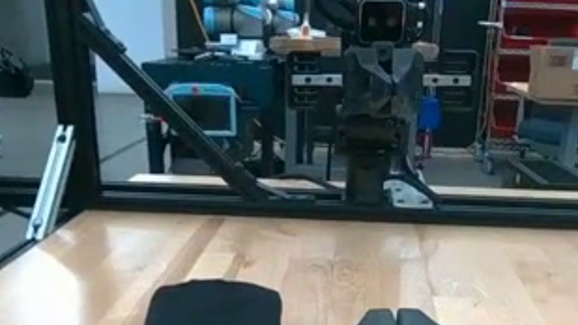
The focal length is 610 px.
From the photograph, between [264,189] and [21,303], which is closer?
[21,303]

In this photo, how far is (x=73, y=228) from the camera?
706 millimetres

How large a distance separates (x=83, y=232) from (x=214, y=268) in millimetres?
189

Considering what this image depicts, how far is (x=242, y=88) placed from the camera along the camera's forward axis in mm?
2664

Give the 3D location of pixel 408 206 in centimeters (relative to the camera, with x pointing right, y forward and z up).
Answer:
(15.0, 74.0, -5.5)

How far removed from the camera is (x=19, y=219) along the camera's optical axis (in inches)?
31.30

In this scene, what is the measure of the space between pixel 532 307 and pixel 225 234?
0.343 meters

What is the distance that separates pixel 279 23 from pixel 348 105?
2324mm

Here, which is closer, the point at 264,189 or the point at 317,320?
the point at 317,320

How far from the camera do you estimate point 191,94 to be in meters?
2.612

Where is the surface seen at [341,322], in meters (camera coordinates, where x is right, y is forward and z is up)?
(0.044, 0.488, -0.133)

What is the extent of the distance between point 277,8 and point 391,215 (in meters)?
2.446

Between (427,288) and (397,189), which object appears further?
(397,189)

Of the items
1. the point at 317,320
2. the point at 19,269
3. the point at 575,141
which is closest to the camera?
the point at 317,320

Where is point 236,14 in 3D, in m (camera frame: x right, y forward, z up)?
(-0.225, 2.818, 0.655)

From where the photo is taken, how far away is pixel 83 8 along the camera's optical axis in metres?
0.742

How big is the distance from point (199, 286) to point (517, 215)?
1.432ft

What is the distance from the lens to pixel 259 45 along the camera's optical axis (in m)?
2.778

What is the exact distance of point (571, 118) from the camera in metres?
2.957

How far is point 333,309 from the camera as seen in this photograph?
0.511 meters

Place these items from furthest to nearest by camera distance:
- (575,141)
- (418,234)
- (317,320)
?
(575,141) → (418,234) → (317,320)

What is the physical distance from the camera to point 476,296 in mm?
532

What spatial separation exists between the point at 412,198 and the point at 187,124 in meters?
0.293
